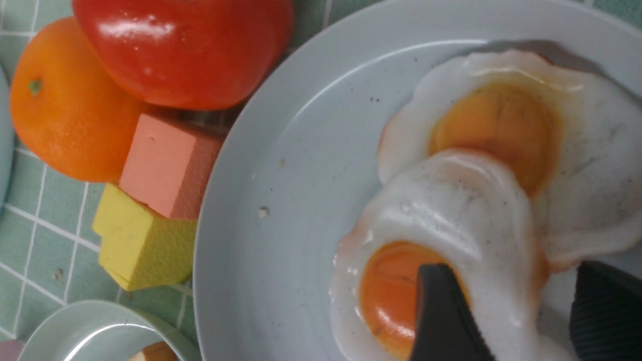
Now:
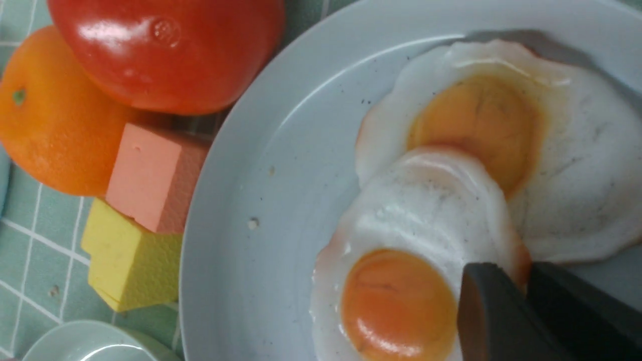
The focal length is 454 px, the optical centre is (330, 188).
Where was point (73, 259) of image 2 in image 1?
[78, 244]
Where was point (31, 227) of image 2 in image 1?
[34, 213]
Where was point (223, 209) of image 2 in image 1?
[234, 199]
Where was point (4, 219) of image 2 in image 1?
[7, 205]
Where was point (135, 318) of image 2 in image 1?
[140, 298]
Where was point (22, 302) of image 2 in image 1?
[25, 285]
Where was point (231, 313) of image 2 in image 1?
[239, 297]
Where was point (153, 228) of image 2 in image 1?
[167, 214]
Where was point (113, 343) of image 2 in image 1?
[118, 323]
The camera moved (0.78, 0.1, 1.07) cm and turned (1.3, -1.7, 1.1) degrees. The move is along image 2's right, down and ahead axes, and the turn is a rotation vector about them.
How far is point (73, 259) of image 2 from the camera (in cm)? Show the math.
Same point in image 1: (78, 244)
Lens distortion: small
With the camera's turn undone = (78, 244) rotated by (-1.3, 1.7, -1.1) degrees = (96, 258)
Shift in x = 96 - 73 = 23 px
Pixels from centre = 96 - 330 = -234 px
Depth = (focal length * move right - pixels from centre * move ahead) / shift = (454 * 0.78 - (-234) * 1.07) / 23 = (354.12 - (-250.38)) / 23 = 604.5 / 23 = 26.3 cm
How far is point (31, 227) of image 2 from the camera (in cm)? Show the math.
Same point in image 1: (34, 213)
Lens distortion: small
With the camera's turn undone = (34, 213) rotated by (-1.3, 1.7, -1.1) degrees = (53, 228)
Shift in x = 53 - 31 = 22 px
Pixels from centre = 53 - 330 = -277 px
Depth = (focal length * move right - pixels from centre * move ahead) / shift = (454 * 0.78 - (-277) * 1.07) / 22 = (354.12 - (-296.39)) / 22 = 650.51 / 22 = 29.6 cm
